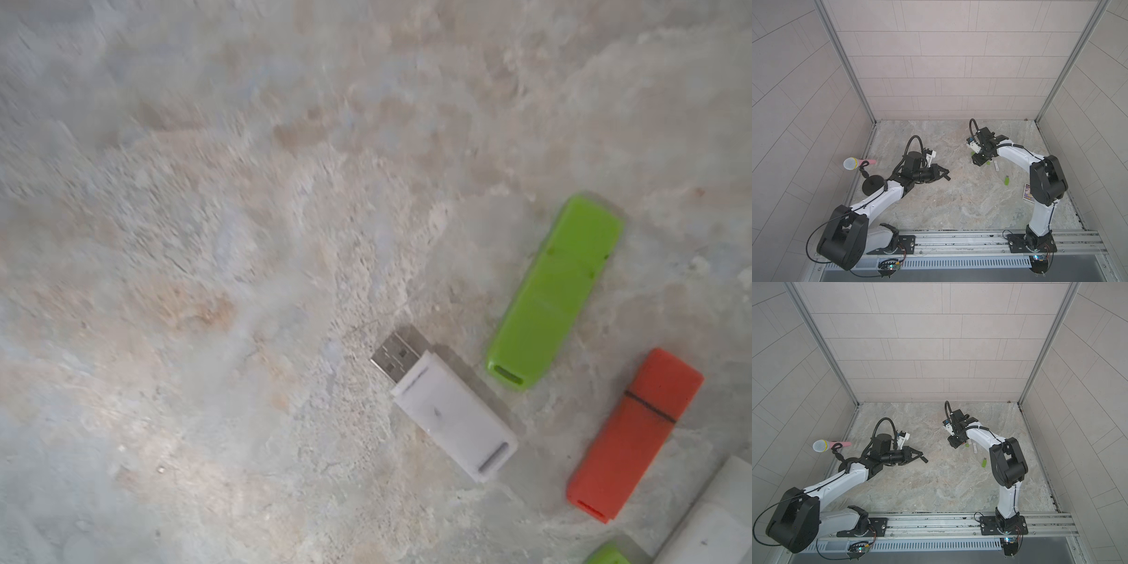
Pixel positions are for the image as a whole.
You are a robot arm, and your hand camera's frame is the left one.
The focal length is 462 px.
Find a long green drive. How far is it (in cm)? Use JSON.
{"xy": [553, 292], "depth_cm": 14.5}
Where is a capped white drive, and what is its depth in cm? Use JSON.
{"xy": [714, 538], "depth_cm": 15.5}
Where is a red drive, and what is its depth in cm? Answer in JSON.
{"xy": [633, 434], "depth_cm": 15.2}
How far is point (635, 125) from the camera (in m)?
0.149
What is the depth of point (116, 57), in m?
0.148
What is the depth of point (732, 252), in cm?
15.3
